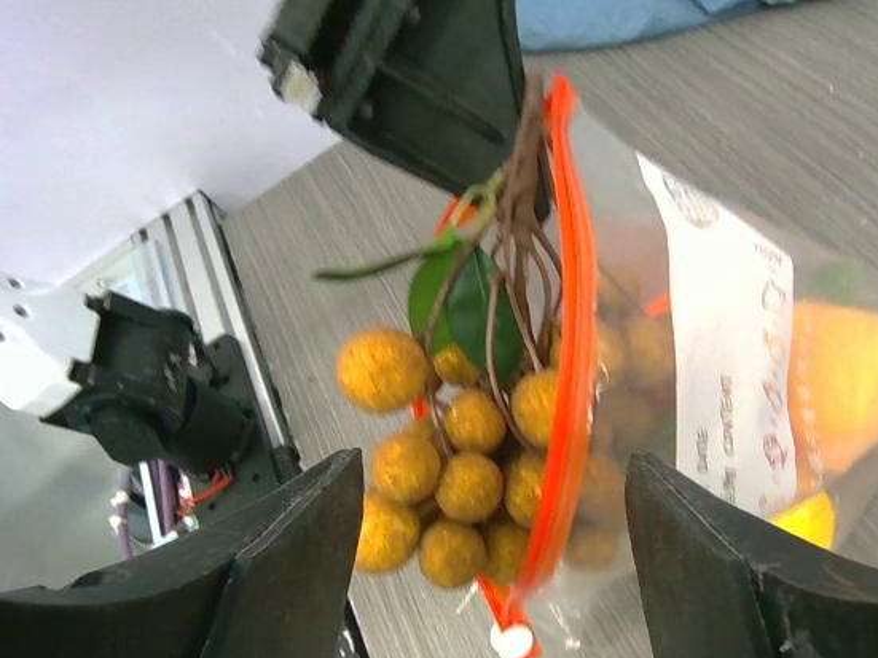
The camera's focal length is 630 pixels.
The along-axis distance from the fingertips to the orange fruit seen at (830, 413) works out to 57mm.
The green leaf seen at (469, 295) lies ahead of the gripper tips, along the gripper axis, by 73mm.
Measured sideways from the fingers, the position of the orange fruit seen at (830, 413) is 122mm right.
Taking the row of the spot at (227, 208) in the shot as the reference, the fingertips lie below it.
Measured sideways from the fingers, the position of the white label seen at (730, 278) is 78mm right.
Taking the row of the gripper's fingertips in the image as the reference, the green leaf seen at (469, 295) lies above it.
